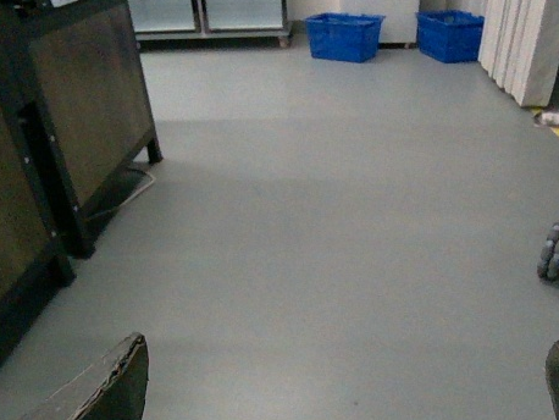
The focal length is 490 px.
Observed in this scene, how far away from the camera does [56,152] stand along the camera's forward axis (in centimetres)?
116.0

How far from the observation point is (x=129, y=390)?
8.7cm

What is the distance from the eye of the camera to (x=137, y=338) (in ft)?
0.312

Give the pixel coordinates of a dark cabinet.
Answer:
(26,117)

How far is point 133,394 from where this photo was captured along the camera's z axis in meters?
0.089

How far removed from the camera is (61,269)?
1174 mm
